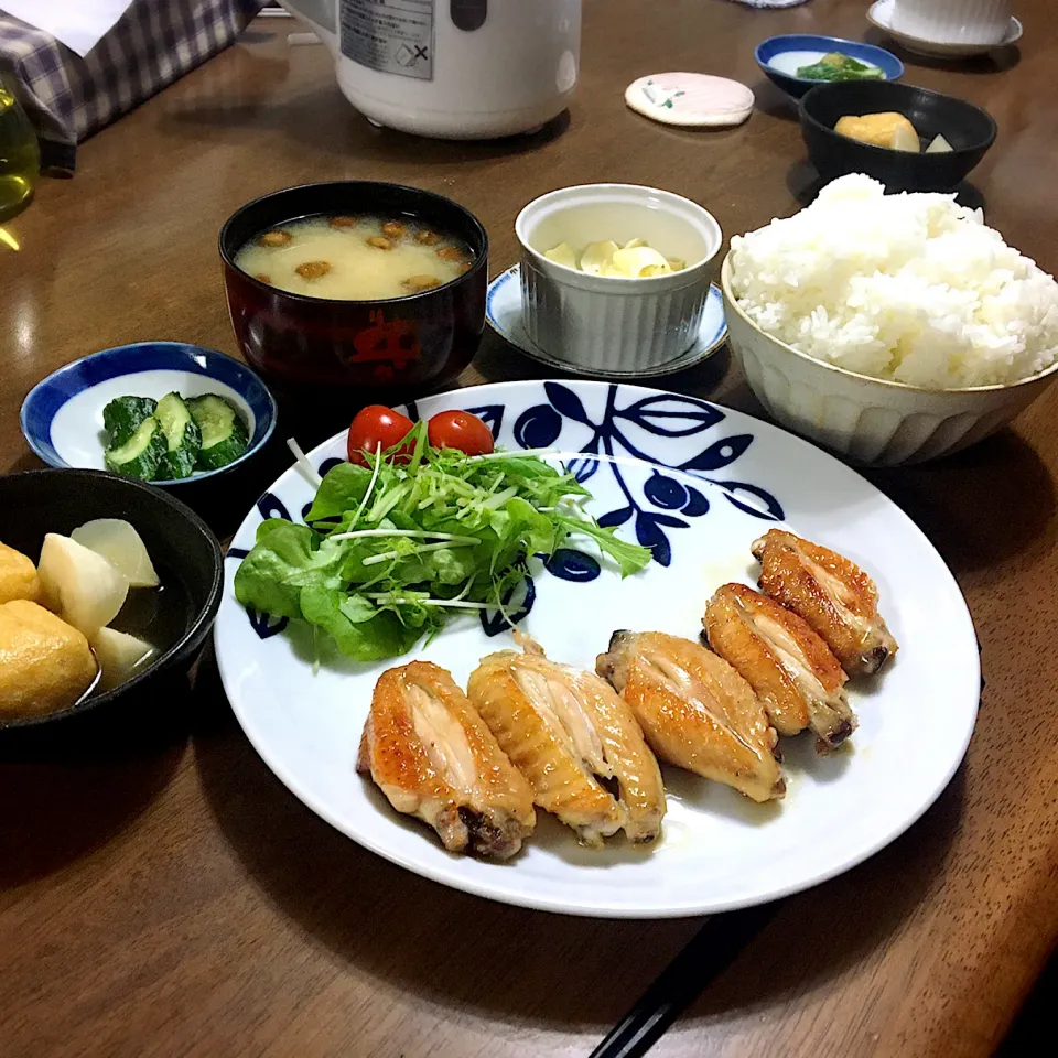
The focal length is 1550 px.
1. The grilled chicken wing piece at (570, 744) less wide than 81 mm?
Yes.
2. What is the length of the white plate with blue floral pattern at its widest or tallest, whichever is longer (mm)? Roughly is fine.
265 mm.
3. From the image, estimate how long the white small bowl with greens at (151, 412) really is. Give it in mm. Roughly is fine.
99 mm.
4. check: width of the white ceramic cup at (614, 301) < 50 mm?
No.
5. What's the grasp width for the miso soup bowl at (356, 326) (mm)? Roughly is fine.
103 mm.
